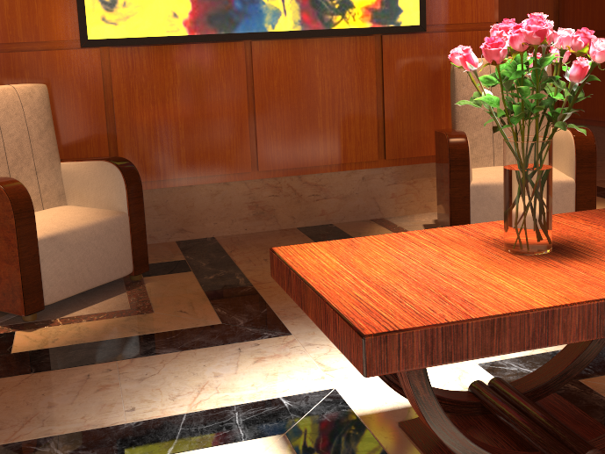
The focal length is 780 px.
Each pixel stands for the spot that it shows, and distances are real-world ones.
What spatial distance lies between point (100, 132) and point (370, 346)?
3.10 m

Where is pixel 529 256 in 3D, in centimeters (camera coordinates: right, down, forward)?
(56, 7, 195)

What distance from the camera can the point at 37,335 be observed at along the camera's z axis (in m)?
3.10

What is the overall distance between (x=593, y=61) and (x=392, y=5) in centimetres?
286

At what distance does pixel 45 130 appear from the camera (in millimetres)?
3717

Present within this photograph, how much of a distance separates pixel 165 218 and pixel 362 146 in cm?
125

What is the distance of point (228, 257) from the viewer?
4116 millimetres

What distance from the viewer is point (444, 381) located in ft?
8.31

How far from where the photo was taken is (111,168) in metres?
3.63

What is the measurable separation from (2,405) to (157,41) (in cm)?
228

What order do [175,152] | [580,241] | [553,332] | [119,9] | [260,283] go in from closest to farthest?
[553,332] → [580,241] → [260,283] → [119,9] → [175,152]

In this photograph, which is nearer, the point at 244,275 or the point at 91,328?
the point at 91,328

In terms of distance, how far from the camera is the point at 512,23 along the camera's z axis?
1891mm

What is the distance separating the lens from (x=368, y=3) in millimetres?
4446

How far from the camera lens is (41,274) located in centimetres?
325

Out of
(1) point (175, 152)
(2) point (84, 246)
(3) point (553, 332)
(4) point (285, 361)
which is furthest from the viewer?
(1) point (175, 152)

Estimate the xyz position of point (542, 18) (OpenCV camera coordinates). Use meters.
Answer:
(0.54, -0.47, 1.74)

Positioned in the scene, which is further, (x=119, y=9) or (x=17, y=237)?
(x=119, y=9)

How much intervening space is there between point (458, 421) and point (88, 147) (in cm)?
278

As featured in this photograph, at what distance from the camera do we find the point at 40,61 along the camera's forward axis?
4.07 metres

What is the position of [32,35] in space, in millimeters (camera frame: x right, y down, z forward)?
(-1425, -1010, 4033)

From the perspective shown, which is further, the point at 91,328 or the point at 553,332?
the point at 91,328

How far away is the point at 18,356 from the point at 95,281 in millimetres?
659
